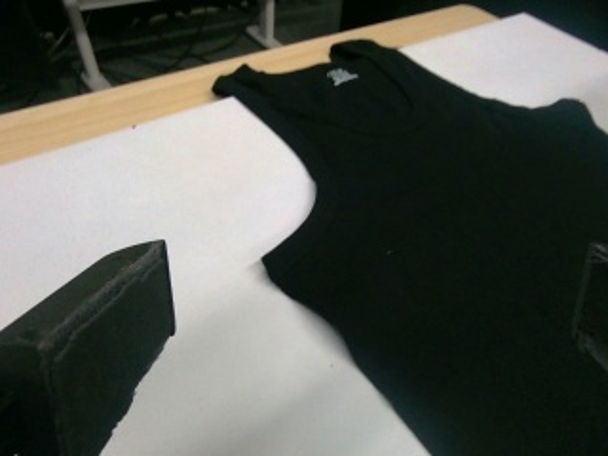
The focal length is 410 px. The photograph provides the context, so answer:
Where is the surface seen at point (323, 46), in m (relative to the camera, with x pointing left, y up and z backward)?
(-0.026, 0.228, -0.517)

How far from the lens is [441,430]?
0.20m

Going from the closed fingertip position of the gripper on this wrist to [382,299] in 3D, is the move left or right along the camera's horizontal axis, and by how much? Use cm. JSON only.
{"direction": "right", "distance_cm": 3.0}

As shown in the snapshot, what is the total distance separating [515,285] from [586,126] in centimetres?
24.2

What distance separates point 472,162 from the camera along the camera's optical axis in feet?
1.14

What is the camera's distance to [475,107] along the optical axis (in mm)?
403

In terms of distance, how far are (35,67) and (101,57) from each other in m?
0.42

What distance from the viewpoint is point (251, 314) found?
24.3cm

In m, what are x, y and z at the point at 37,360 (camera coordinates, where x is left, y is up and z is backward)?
(0.034, -0.017, -0.056)

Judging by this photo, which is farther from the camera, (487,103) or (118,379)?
(487,103)

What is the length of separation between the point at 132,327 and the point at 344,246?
20.7 centimetres

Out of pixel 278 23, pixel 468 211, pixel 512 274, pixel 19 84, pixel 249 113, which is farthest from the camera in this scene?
pixel 278 23

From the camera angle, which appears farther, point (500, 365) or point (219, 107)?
point (219, 107)

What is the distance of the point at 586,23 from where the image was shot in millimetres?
570

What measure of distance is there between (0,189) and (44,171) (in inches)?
1.09

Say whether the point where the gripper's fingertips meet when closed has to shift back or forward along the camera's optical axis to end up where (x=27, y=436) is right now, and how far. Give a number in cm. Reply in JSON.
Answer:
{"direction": "back", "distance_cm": 5.4}

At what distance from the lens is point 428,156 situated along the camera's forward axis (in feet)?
1.14

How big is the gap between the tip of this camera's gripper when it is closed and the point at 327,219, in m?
0.18

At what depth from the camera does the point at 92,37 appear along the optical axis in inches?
68.90

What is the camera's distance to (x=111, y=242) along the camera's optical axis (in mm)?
270

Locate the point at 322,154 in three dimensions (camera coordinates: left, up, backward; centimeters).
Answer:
(-1.5, 6.0, -33.6)

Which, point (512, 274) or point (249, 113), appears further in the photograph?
point (249, 113)

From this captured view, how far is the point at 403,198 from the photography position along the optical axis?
1.017ft

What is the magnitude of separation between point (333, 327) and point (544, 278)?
153 mm

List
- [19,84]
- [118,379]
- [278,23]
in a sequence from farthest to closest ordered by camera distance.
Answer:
[278,23]
[19,84]
[118,379]

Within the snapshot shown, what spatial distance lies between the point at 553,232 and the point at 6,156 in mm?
430

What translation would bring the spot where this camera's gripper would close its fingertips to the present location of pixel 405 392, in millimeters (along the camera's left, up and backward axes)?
(-36, -80, -103)
